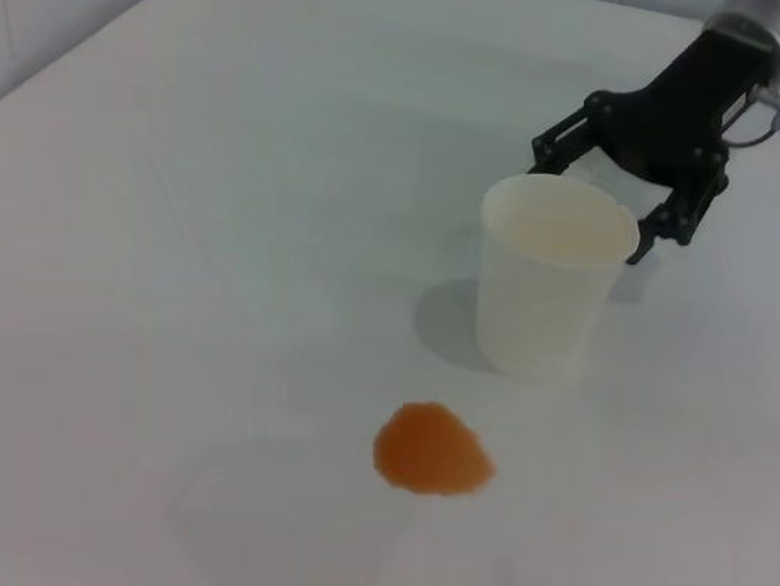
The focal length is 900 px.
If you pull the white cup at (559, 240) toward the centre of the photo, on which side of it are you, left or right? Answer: left
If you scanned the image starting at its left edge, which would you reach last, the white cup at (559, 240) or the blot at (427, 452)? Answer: the white cup
